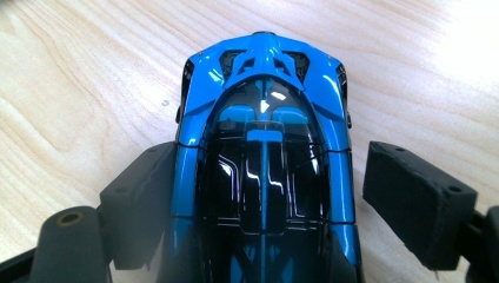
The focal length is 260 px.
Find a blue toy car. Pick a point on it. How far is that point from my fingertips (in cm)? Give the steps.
Where the fingertips would meet: at (269, 156), depth ≈ 11.2 cm
Blue toy car: at (263, 228), depth ≈ 6.8 cm
Forward = object depth − fingertip depth = 6.8 − 11.2 = -4.4 cm
Right of the fingertips ≈ -0.5 cm
Down from the fingertips ≈ 1.6 cm
Straight-line distance = √(forward² + right² + down²) = √((-4.4)² + (-0.5)² + 1.6²) = 4.7 cm
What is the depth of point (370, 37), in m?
0.139
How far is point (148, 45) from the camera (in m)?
0.140
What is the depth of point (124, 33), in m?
0.144
